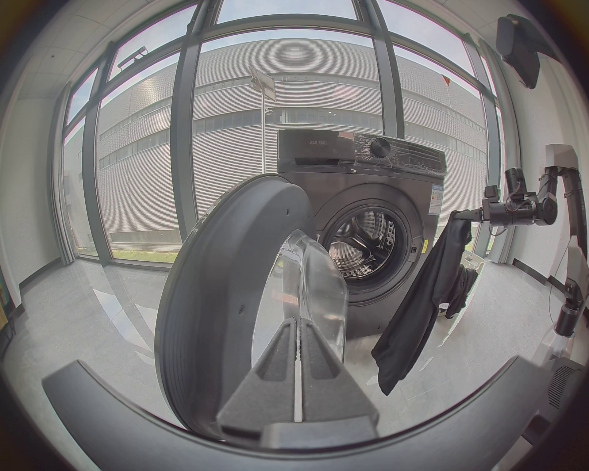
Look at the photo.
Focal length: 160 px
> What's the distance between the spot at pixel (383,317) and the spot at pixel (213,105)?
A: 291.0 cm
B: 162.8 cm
B: 162.8 cm
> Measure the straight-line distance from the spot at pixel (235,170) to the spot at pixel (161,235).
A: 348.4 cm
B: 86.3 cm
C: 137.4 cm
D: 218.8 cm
B: 86.3 cm
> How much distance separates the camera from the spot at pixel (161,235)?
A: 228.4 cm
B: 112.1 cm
B: 112.1 cm
